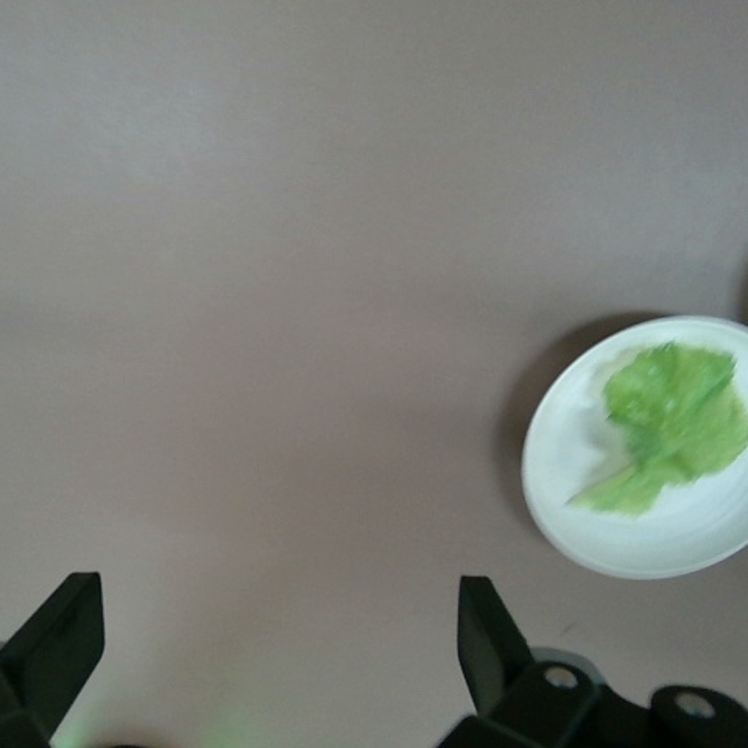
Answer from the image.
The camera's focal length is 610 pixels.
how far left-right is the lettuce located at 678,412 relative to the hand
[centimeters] I'd say 30.0 centimeters right.
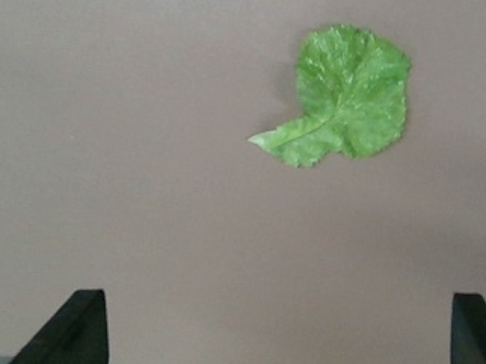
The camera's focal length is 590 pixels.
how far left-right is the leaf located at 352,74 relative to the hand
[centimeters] I'd say 4.5 centimeters right.
